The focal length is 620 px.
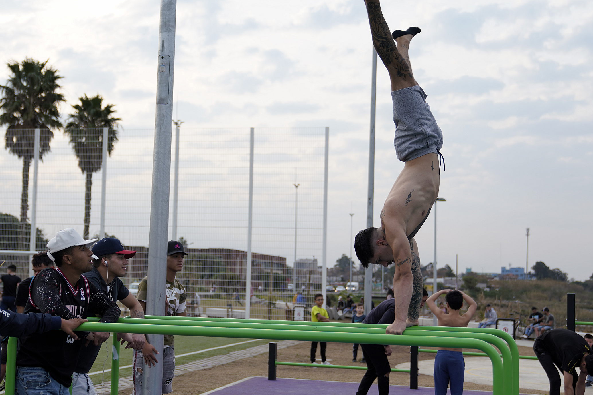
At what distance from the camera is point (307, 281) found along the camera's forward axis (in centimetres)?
1591

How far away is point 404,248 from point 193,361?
11.0 m

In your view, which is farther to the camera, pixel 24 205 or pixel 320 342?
pixel 24 205

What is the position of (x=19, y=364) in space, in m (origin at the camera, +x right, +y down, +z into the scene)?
(-1.61, 0.97, 3.51)

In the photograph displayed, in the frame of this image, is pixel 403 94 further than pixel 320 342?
No

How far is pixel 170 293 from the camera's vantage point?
6.28 m

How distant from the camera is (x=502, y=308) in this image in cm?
3468

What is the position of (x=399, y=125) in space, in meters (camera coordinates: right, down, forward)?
(0.66, -0.46, 4.00)

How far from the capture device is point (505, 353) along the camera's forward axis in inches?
122

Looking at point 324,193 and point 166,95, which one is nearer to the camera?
point 166,95

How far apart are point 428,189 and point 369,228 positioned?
44 cm

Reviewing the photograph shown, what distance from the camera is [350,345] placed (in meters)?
18.5

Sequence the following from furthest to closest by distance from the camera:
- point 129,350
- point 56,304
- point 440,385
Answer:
1. point 129,350
2. point 440,385
3. point 56,304

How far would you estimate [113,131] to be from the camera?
58.5ft

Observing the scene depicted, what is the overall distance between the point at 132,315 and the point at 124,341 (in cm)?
23

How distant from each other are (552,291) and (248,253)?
37.0 metres

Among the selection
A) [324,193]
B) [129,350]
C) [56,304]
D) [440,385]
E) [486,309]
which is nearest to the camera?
[56,304]

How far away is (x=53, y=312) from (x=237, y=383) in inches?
296

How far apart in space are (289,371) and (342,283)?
35818mm

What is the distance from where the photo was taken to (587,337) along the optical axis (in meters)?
10.1

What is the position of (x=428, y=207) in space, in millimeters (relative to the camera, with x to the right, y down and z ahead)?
(822, 61, 3912)

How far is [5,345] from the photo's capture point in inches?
275

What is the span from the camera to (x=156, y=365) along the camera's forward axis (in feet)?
16.7
